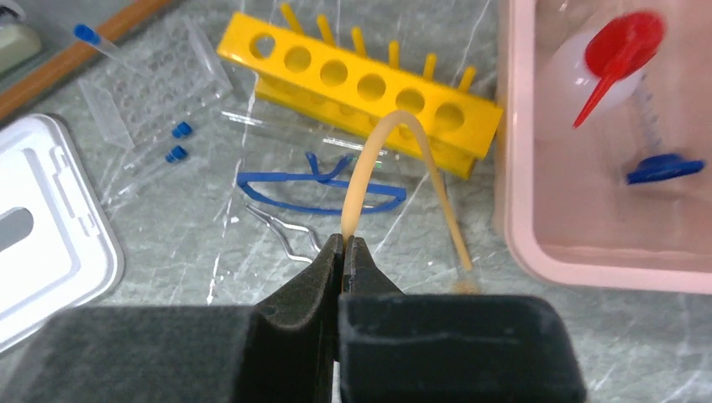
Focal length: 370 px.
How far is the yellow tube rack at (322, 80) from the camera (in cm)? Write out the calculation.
Physical size ≈ 22.7 cm
Edges: (227, 27), (494, 132)
Size in the image = √((494 - 227)² + (132 - 27)²) = 287 px
Depth = focal length × physical size / size in the image = 370 × 22.7 / 287 = 29.3 cm
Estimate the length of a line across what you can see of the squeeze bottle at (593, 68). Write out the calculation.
Physical size ≈ 5.7 cm
Edges: (573, 36), (616, 106)
Size in the image = √((616 - 573)² + (106 - 36)²) = 82 px
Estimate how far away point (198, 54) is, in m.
0.394
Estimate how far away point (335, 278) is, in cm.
10.5
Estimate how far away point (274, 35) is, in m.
0.289
